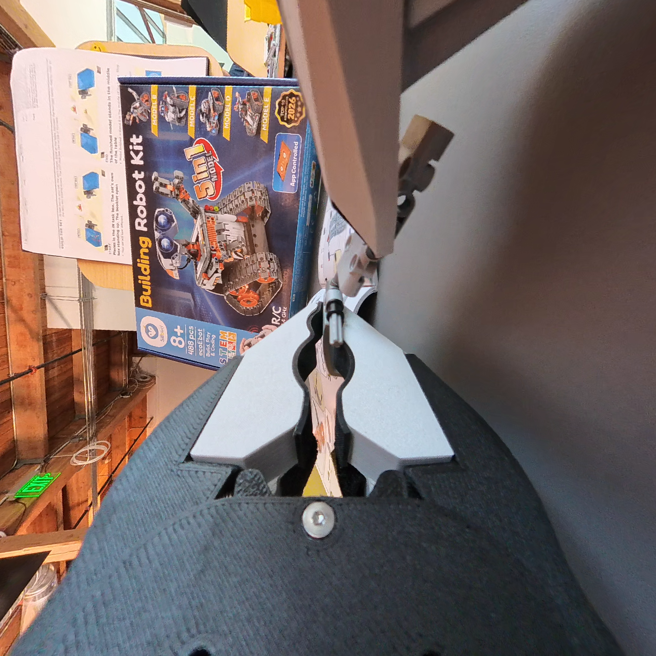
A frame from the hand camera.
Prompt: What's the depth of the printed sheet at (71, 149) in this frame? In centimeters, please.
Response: 40.3

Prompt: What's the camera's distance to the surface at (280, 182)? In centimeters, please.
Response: 28.4

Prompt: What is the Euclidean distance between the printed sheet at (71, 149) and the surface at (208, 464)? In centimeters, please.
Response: 56.9

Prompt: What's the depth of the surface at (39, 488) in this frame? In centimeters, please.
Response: 304.9

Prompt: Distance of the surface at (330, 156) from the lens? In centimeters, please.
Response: 6.4

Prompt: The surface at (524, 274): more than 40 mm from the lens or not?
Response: Yes.

